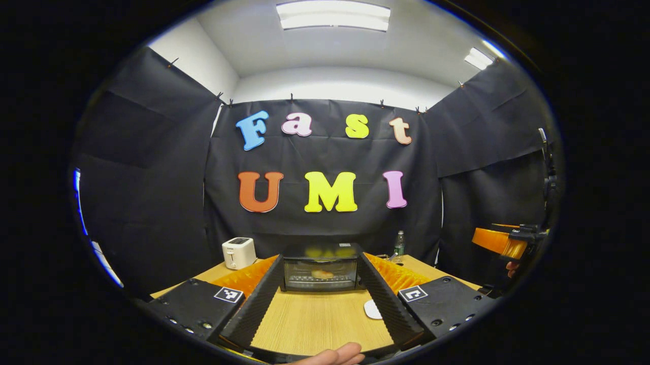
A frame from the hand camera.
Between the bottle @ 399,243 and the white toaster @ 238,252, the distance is 79.0 centimeters.
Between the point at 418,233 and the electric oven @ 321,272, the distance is 83.4 centimeters.
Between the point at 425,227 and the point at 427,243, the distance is 13.9 centimeters.
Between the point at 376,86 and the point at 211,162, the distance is 184.3 centimeters.
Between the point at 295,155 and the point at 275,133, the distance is 24.3 centimeters.
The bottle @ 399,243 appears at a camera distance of 73.0 centimeters.
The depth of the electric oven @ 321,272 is 48.1 centimeters.
